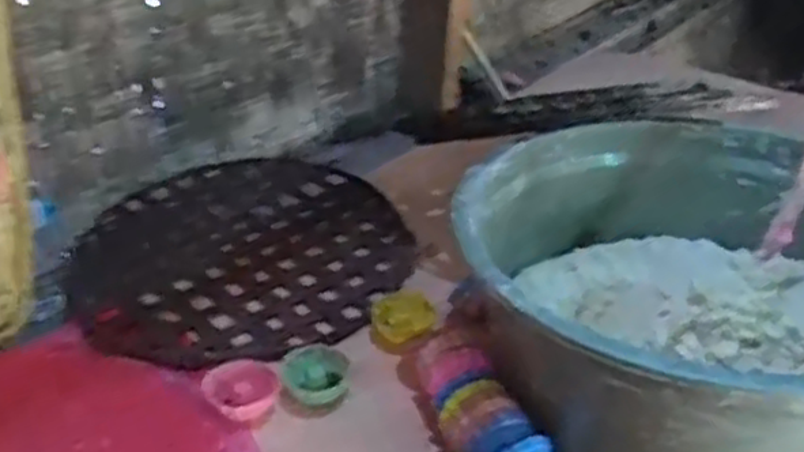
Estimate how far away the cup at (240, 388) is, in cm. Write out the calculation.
Endpoints: (200, 388), (279, 388)
Real size ≈ 6.9 cm
Apparent size = 279 - 200 = 79 px
Focal length ≈ 890 px
Distance = focal length · real size / apparent size = 890 · 6.9 / 79 = 77.7 cm
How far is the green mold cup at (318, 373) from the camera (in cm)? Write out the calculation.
Endpoints: (279, 372), (347, 372)
Real size ≈ 6.1 cm
Apparent size = 347 - 279 = 68 px
Distance = focal length · real size / apparent size = 890 · 6.1 / 68 = 79.8 cm
